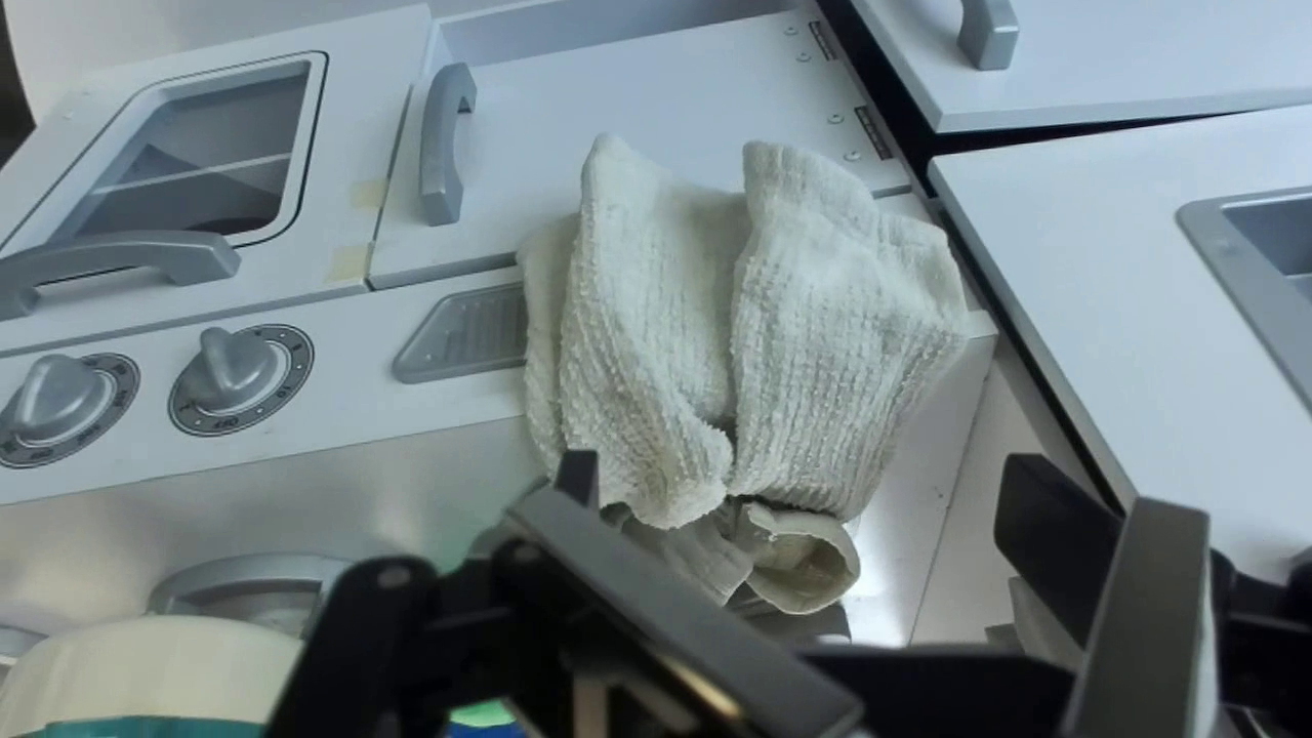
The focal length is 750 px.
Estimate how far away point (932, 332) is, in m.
0.26
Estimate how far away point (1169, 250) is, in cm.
25.2
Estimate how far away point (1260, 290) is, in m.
0.23
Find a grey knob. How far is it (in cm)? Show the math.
Position in the image: (230, 375)
Opposite edges: (213, 413), (251, 335)
Size in the image = sqrt((251 - 213)**2 + (413 - 335)**2) = 87 px
Real size ~ 3.5 cm
Depth = focal length * real size / size in the image = 750 * 3.5 / 87 = 30.2 cm
